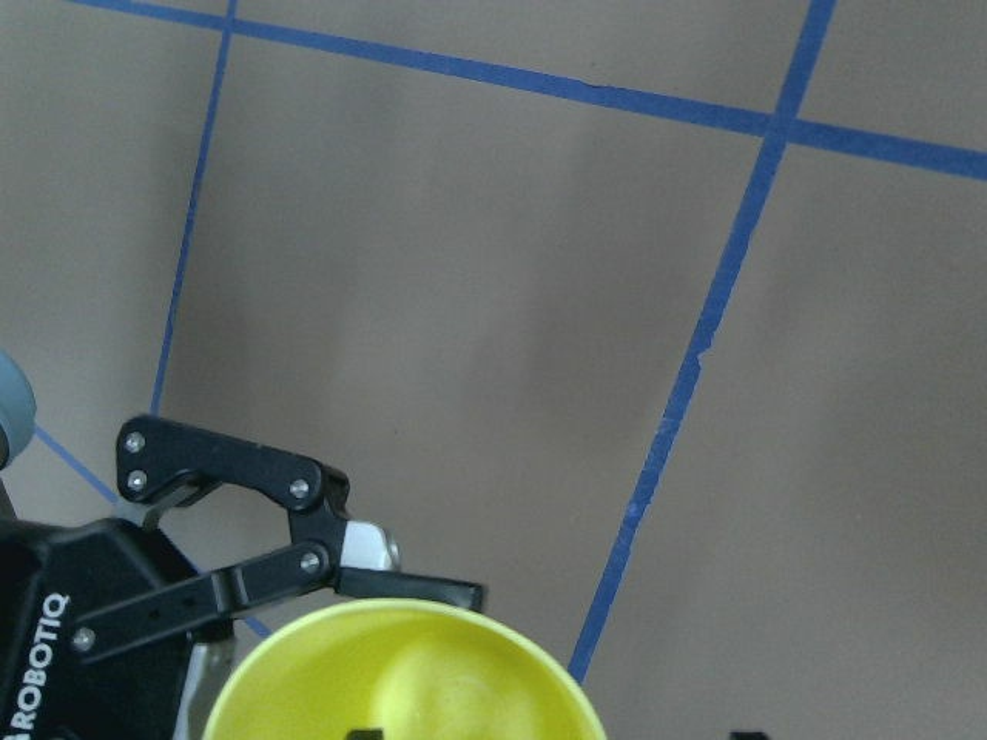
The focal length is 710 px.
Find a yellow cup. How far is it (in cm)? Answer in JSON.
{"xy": [409, 669], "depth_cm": 18.9}
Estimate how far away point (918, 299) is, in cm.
28.1
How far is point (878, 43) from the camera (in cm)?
28.5
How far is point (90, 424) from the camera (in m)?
0.65
